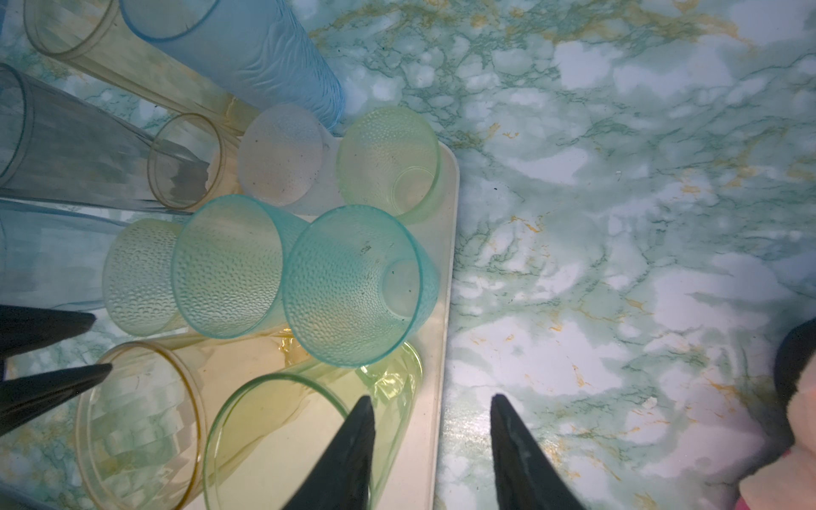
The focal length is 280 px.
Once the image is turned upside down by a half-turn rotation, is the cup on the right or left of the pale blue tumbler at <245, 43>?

left

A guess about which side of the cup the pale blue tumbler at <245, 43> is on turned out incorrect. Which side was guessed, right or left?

right

